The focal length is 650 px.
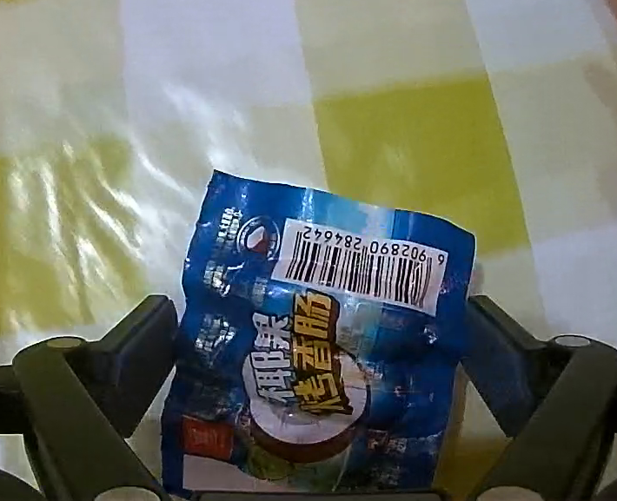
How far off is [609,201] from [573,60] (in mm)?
45

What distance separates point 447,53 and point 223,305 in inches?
3.94

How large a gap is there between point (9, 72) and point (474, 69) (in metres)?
0.143

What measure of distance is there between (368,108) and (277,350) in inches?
3.05

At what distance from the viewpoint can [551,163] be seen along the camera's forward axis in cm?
17.5

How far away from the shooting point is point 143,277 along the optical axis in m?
0.173

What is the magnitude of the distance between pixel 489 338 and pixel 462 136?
72 mm

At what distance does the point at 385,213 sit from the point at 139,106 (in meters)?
0.084

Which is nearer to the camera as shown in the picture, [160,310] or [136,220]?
[160,310]

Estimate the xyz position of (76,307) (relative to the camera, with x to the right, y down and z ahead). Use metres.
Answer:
(-0.064, 0.017, 0.171)

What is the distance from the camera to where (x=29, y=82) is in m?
0.182

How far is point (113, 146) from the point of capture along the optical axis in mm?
179

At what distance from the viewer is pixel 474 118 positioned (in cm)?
17.8

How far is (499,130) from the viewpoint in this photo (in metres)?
0.177

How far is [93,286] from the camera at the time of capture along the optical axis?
172mm

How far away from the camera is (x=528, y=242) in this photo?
172 millimetres

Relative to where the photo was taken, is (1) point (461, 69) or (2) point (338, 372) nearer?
(2) point (338, 372)

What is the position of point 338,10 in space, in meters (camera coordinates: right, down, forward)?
(0.009, -0.071, 0.184)

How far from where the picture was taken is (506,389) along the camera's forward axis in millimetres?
118

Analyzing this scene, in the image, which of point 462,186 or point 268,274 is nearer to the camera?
point 268,274

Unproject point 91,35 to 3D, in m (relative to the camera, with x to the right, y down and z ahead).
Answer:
(-0.067, -0.065, 0.185)
